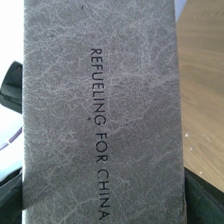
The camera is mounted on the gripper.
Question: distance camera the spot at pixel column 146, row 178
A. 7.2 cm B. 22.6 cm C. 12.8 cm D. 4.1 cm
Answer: A.

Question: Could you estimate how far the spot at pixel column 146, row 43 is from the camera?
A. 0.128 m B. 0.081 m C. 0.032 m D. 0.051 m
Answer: B.

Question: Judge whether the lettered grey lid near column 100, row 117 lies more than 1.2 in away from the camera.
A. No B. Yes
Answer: B.

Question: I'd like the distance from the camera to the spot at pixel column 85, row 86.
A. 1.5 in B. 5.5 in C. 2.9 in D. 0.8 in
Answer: C.

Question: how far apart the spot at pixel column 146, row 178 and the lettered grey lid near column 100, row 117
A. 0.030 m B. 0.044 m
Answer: A.

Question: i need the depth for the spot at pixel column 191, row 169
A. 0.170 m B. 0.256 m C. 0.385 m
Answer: C.

